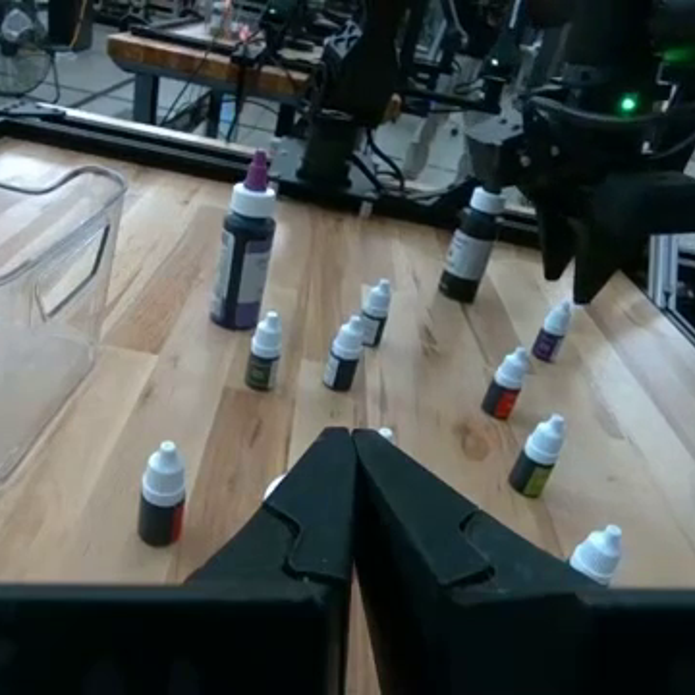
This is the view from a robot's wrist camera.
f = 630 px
If a cloth were dragged sideways across the view toward the right, which would be the final one it met, the white cap @ x=166, y=464 or the small bottle @ x=535, y=462?
the small bottle
Would rotating the camera to the left push the small bottle @ x=535, y=462 further from the centre of view?
yes
Suppose a robot must pull the white cap @ x=166, y=464, not push it, so it ends up further off-centre in the image. Which side of the white cap @ x=166, y=464 should the gripper hold, left or right?
left
